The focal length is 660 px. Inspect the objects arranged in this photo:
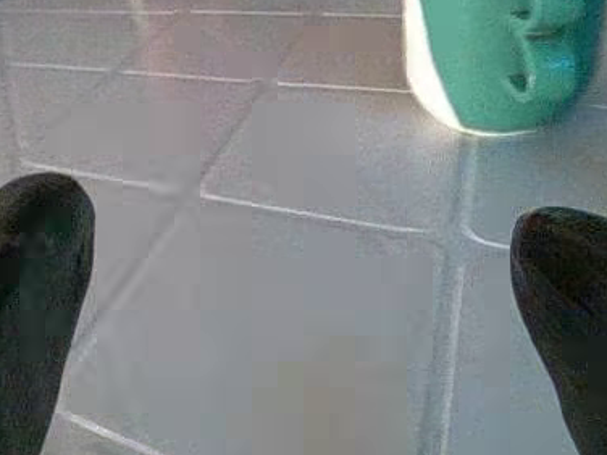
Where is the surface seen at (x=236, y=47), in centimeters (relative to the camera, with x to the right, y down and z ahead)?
(-4.2, -11.2, 40.2)

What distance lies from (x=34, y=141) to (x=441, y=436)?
0.257 metres

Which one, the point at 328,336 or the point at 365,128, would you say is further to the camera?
the point at 365,128

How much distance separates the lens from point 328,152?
0.923 ft

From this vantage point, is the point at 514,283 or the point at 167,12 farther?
the point at 167,12

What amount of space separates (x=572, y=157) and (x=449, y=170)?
0.150ft

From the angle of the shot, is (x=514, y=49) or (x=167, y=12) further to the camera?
(x=167, y=12)

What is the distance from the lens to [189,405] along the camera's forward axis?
0.181 metres

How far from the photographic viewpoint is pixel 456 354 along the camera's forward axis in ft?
0.607

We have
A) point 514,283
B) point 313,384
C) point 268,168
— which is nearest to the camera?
point 514,283

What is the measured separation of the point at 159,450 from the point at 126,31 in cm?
36.2

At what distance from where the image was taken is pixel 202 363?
192mm

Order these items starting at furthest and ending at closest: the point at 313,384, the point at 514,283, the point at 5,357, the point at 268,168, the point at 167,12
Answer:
the point at 167,12, the point at 268,168, the point at 313,384, the point at 514,283, the point at 5,357

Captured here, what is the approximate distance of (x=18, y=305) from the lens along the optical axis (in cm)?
7.2

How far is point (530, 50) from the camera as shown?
0.239 m

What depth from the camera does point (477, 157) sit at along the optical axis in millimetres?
263

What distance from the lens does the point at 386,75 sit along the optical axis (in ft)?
1.113

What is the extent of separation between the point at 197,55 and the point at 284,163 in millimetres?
156

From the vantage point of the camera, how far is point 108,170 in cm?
29.5

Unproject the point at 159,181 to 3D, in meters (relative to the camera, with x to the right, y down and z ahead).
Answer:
(-0.062, -0.020, 0.281)

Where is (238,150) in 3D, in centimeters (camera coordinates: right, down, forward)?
(-2.9, -3.5, 29.3)

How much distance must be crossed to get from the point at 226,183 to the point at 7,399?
20.5 centimetres

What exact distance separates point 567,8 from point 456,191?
7.3cm
